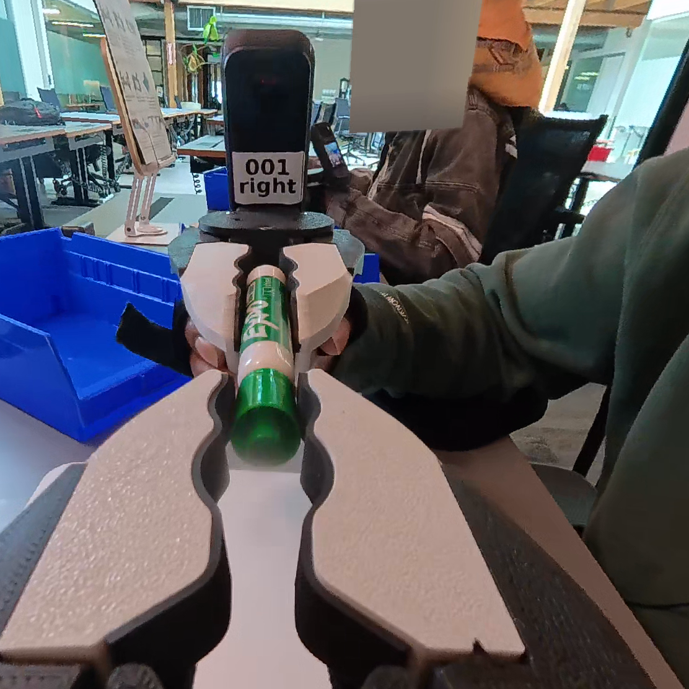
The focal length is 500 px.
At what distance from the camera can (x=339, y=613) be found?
65 mm

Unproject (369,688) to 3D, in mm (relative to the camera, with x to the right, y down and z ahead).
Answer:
(3, 40, 55)

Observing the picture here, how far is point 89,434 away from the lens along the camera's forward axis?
0.373m

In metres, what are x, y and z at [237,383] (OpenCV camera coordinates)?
(-0.031, 0.011, 0.137)

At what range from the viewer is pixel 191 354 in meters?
0.253

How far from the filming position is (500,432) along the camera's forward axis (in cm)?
46.3

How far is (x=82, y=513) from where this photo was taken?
2.91 inches

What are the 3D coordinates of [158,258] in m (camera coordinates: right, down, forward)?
(-0.210, -0.093, 0.542)

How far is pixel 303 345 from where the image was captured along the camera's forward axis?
17.7cm

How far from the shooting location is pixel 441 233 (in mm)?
993

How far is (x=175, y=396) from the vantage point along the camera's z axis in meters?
0.109

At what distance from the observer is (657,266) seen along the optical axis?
1.180 feet
